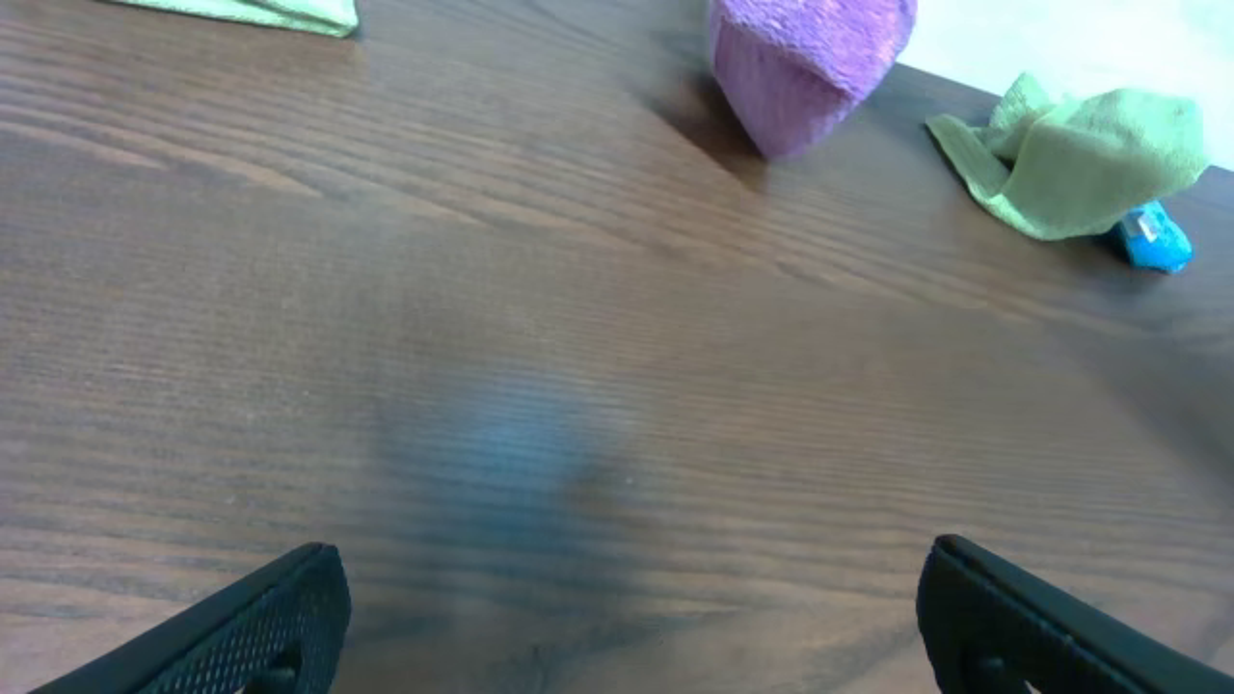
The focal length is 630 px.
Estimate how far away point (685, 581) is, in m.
0.233
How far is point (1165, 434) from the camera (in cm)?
39.3
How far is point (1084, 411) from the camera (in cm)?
38.0
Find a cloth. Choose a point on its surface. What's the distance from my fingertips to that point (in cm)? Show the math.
Where the fingertips would meet: pixel (615, 570), depth ~ 9.5 cm
Cloth: pixel (806, 70), depth ~ 34.6 cm
Forward = object depth - fingertip depth = 34.6 - 9.5 = 25.1 cm
Right of the fingertips ~ 10.4 cm
Down from the fingertips ~ -18.8 cm
Total distance = sqrt(forward**2 + right**2 + down**2) = sqrt(25.1**2 + 10.4**2 + (-18.8)**2) = 33.0 cm
